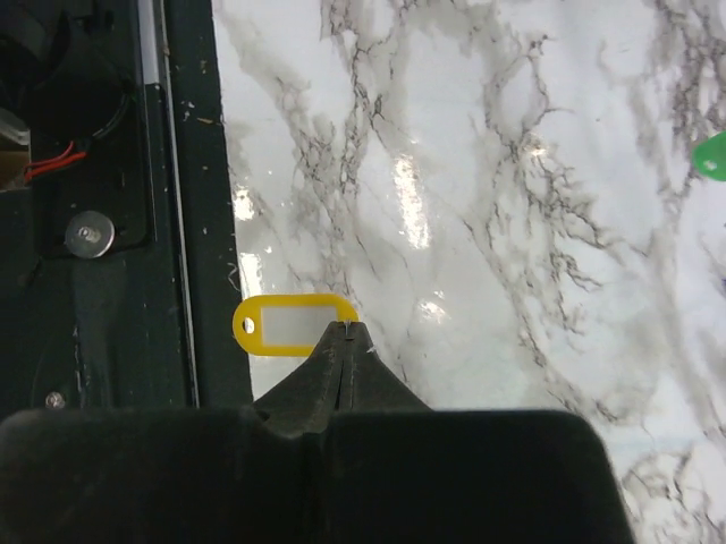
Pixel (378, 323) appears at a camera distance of 0.268 meters.
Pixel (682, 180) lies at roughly 0.280 meters from the camera.
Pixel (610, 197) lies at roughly 0.279 meters from the camera.
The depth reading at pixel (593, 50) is 0.295 meters.
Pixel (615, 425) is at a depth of 0.257 meters.
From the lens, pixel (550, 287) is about 0.270 meters away.
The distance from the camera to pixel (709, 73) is 0.292 meters.
